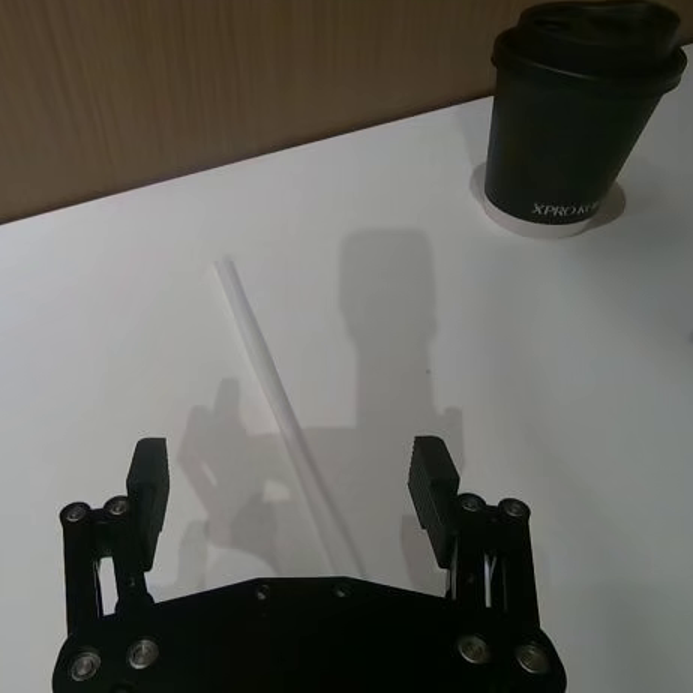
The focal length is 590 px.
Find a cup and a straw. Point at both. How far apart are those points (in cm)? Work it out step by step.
Cup: pixel (578, 123), depth ~ 27.9 cm
Straw: pixel (263, 356), depth ~ 28.4 cm
Gap across the image ~ 18.7 cm
Depth gap = 28.4 - 27.9 = 0.5 cm
Straight-line distance = sqrt(gap across the image**2 + depth gap**2) = sqrt(18.7**2 + 0.5**2) = 18.7 cm
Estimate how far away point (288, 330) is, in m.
0.295
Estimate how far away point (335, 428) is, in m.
0.252
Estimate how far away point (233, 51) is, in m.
0.371
